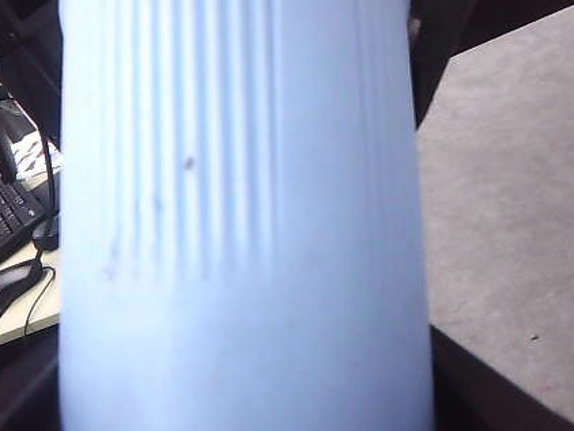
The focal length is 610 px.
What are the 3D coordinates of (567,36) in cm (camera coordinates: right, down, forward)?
(32.6, -21.0, 73.9)

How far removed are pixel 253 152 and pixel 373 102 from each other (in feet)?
0.068

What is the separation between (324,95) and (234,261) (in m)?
0.026

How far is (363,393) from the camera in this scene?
3.11 inches

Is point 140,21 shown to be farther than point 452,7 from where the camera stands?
No

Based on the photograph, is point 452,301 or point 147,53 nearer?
point 147,53

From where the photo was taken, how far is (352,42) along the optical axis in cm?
8.7

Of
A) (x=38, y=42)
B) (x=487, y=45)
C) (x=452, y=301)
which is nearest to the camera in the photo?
(x=38, y=42)

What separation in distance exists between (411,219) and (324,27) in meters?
0.031

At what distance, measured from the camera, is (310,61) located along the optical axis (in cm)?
8.3

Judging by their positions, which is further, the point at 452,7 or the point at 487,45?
the point at 487,45

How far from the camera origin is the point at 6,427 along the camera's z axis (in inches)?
2.96

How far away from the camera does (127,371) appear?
0.077 metres

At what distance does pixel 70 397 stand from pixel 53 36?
0.382 m

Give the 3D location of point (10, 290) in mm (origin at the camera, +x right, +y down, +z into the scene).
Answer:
(-389, 105, 846)

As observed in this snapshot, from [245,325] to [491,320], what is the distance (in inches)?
17.05

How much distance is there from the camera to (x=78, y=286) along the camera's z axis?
85 millimetres

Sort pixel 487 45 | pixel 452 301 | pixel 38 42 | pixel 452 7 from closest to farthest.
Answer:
1. pixel 452 7
2. pixel 38 42
3. pixel 452 301
4. pixel 487 45

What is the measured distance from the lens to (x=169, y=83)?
8.0cm

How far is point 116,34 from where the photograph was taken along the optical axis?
0.085 metres

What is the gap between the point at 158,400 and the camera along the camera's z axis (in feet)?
0.246

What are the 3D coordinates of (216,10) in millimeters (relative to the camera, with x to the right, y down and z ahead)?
(-9, -28, 81)

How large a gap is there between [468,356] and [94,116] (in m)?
0.066
